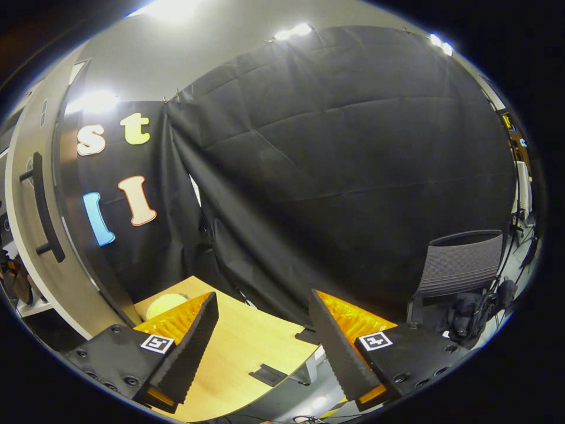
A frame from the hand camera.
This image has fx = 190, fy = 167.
Judging by eye, the wooden table at (249, 347) is 36.8 cm from the camera.
From the lens, point (367, 263) is about 64.5 cm away.
The straight-line distance between point (356, 144) and the wooden table at (249, 347) is 75.7 cm.
Measured from the camera, point (184, 214) is 98.2 cm away.
From where the picture was taken, point (123, 149) is about 72.6 cm away.
